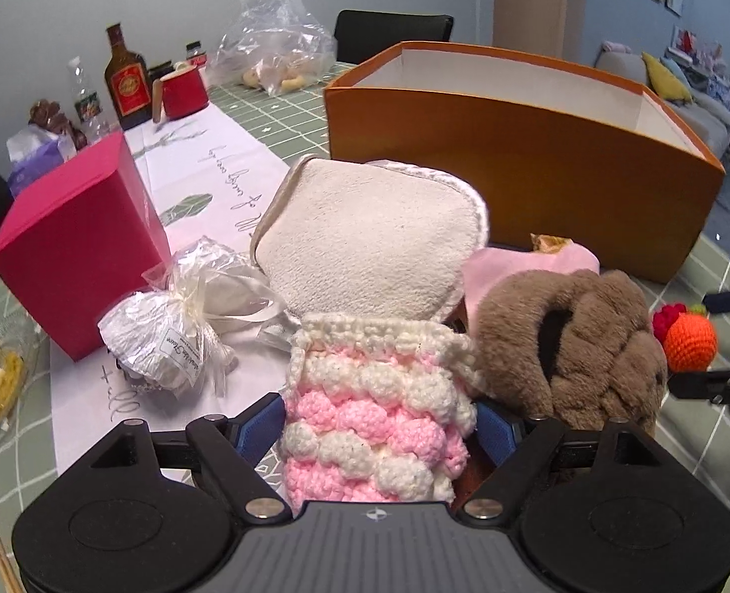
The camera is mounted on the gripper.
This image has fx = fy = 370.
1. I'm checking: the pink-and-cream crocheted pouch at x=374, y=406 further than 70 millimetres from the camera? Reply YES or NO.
YES
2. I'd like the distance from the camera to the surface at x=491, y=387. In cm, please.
Around 12.7 centimetres
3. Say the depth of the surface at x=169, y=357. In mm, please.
Around 180 millimetres
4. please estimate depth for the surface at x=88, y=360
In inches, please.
Around 9.1 inches
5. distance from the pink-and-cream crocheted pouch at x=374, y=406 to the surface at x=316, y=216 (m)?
Around 0.139 metres
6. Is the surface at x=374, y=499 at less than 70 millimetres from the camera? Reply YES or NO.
NO
